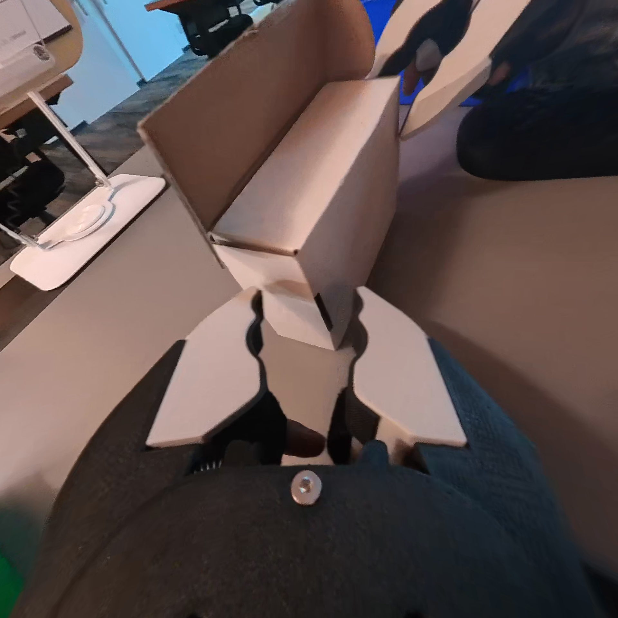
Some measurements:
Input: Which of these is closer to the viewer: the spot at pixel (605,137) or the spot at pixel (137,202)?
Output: The closer one is the spot at pixel (605,137).
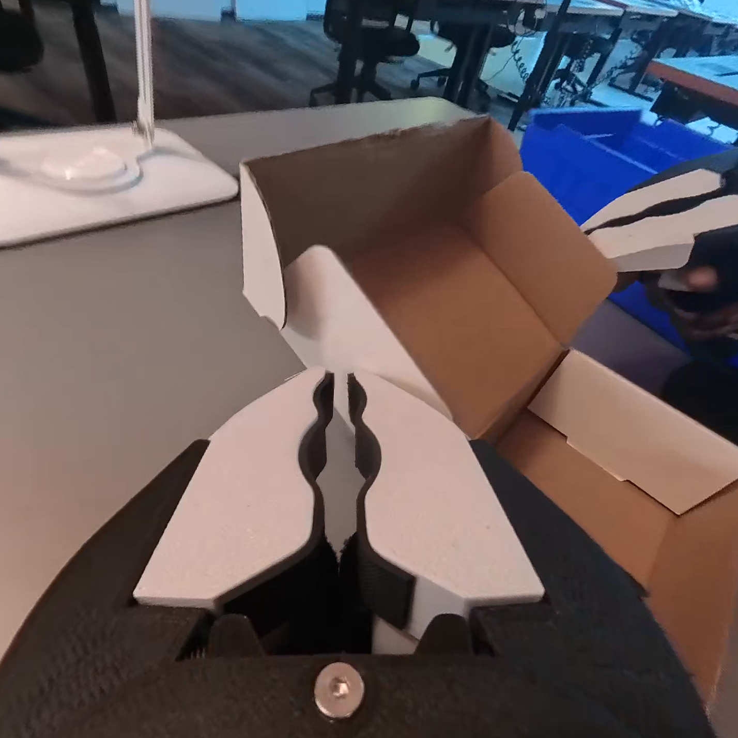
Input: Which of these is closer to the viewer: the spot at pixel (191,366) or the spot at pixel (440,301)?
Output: The closer one is the spot at pixel (440,301).
